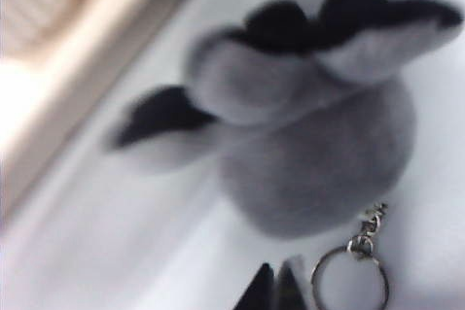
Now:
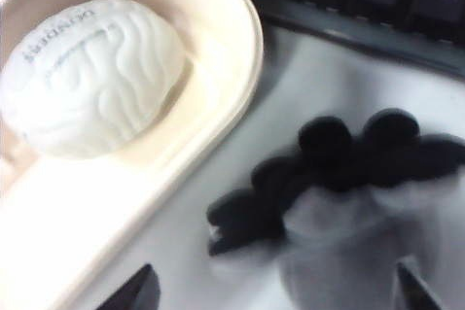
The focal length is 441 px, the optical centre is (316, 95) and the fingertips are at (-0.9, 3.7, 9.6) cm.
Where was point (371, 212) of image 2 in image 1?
[319, 85]
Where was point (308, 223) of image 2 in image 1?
[231, 97]
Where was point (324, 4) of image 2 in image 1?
out of view
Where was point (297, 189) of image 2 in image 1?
[210, 47]
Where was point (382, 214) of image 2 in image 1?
[335, 88]
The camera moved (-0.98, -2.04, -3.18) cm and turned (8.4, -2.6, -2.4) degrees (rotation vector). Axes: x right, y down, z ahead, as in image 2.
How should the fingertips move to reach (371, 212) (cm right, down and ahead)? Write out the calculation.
Same point in image 1: (319, 85)
Lens distortion: small
Corrected for the turn = (319, 85) rotated by (-8.4, 2.6, 2.4) degrees = (338, 151)
Disparity in y = 151 − 212 = -61 px
Pixels from centre = 151 − 95 = 56 px
Depth = (focal length × move down − pixels from centre × move ahead) / disparity = (441 × (-2.04) − 56 × (-3.18)) / (-61) = (-899.64 − (-178.08)) / (-61) = -721.56 / (-61) = 11.8 cm
Right of the camera = (x − centre x) × depth / focal length = (371 − 316) × 11.8 / 441 = 1.5 cm
Down from the camera = (y − centre y) × depth / focal length = (212 − 95) × 11.8 / 441 = 3.1 cm
From the fingertips = (right, down, depth) − fingertips = (1.5, 3.1, 11.8) − (-0.9, 3.7, 9.6) = (2.4, -0.6, 2.2) cm
Is that point where the fingertips would close? no
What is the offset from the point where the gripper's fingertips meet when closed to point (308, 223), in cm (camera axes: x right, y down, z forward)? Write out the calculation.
Same point in image 1: (231, 97)
Lens distortion: small
Corrected for the turn = (231, 97) rotated by (-8.4, 2.6, 2.4) degrees = (249, 159)
Disparity in y = 159 − 223 = -64 px
Pixels from centre = 159 − 95 = 64 px
Depth = (focal length × move down − pixels from centre × move ahead) / disparity = (441 × (-2.04) − 64 × (-3.18)) / (-64) = (-899.64 − (-203.52)) / (-64) = -696.12 / (-64) = 10.9 cm
Right of the camera = (x − centre x) × depth / focal length = (308 − 316) × 10.9 / 441 = -0.2 cm
Down from the camera = (y − centre y) × depth / focal length = (223 − 95) × 10.9 / 441 = 3.2 cm
From the fingertips = (right, down, depth) − fingertips = (-0.2, 3.2, 10.9) − (-0.9, 3.7, 9.6) = (0.7, -0.5, 1.3) cm
Is that point where the fingertips would close? maybe
